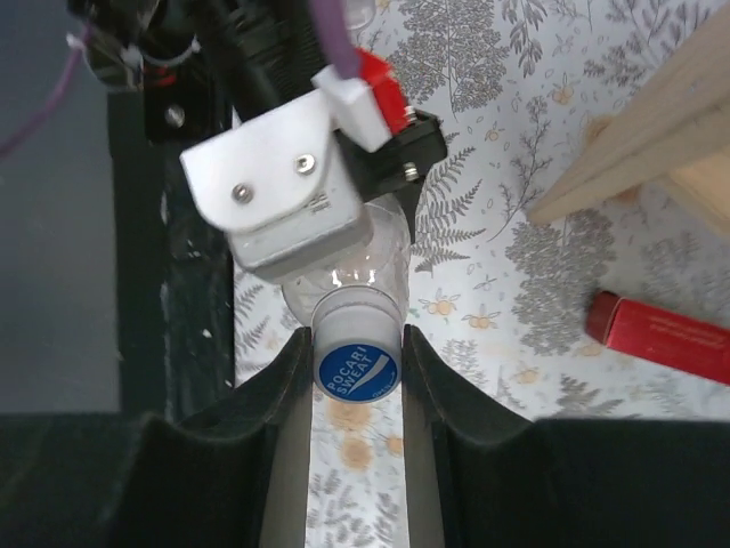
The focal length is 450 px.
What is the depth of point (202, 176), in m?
0.131
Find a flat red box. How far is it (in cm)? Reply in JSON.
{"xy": [663, 336], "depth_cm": 32.9}
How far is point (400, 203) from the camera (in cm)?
22.0
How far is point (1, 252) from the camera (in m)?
0.468
